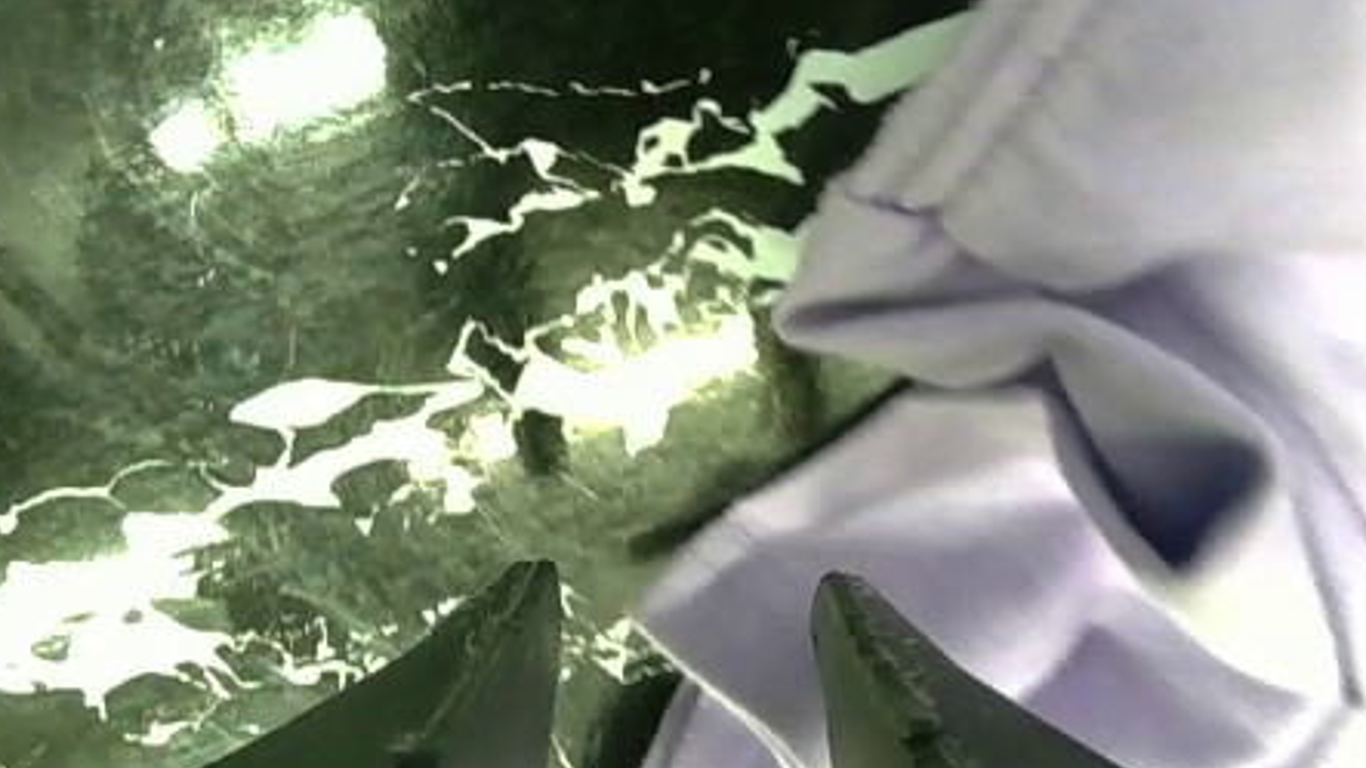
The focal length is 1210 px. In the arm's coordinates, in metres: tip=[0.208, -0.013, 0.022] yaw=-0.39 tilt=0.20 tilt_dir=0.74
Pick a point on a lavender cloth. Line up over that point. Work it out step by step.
Lavender cloth: at (1262, 251)
Spot straight below the gripper: (677, 515)
Offset right in the picture ≈ 0.062 m
Offset up in the picture ≈ 0.045 m
Picture right, in the arm's axes = (cos(yaw), sin(yaw)) = (cos(-0.39), sin(-0.39)) = (0.925, -0.380)
Picture up, in the arm's axes = (-sin(yaw), cos(yaw)) = (0.380, 0.925)
Move = offset right * picture right + offset up * picture up = 0.062 * (0.925, -0.380) + 0.045 * (0.380, 0.925) = (0.074, 0.018) m
Target = tip + move = (0.208, -0.013) + (0.074, 0.018) = (0.282, 0.005) m
Distance to move = sqrt(0.074^2 + 0.018^2) = 0.076 m
Lined up already (within 0.02 m)? 0.076 >= 0.02, so no
